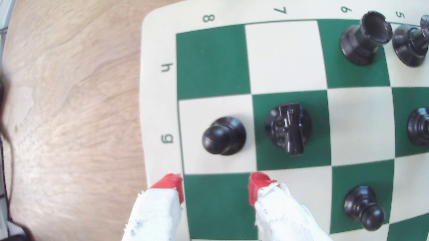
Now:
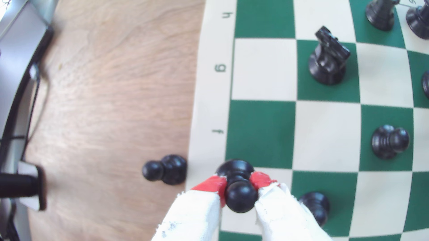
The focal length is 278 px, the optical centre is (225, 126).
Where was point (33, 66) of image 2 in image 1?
out of view
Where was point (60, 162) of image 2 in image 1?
[41, 226]
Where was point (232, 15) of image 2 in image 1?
[172, 67]
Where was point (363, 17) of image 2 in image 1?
[337, 49]
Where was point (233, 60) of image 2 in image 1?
[180, 127]
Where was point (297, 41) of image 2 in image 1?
[253, 96]
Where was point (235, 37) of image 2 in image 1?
[179, 98]
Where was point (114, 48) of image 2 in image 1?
[58, 112]
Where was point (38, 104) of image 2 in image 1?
[7, 166]
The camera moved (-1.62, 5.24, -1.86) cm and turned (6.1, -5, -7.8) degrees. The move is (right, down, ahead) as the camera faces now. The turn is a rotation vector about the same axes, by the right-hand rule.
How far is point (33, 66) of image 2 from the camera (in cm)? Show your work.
In image 1: out of view, so can't triangulate
Depth by eye ≈ 20.8 cm
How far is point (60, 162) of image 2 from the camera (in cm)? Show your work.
In image 1: (41, 226)
Lens distortion: too large to triangulate
Depth by eye ≈ 19.0 cm
